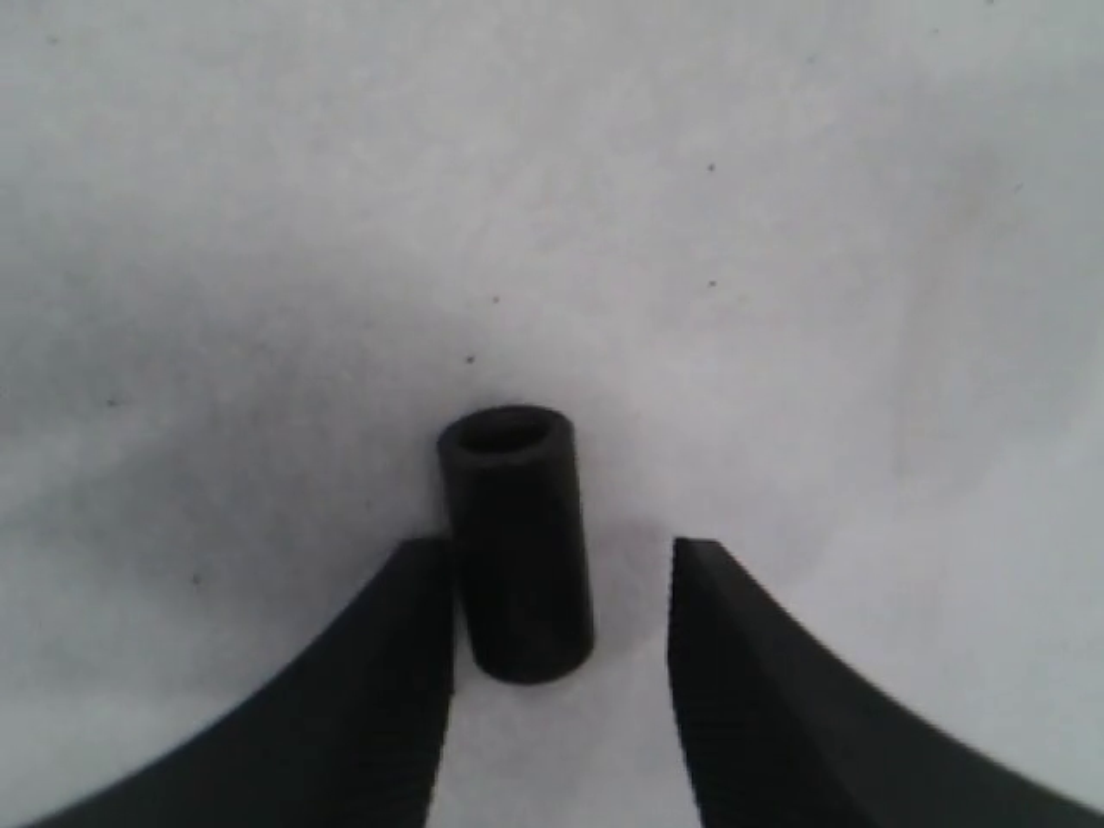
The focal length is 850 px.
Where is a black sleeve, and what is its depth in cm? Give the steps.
Location: (516, 544)
Endpoints: (501, 408), (539, 681)
Apparent size = sqrt((539 - 501)**2 + (681 - 408)**2) = 276 px
Physical size ~ 3.8 cm
Distance = focal length * physical size / apparent size = 850 * 3.8 / 276 = 11.7 cm
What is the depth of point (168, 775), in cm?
6.5
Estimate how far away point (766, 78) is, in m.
0.12
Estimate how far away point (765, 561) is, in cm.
14.6
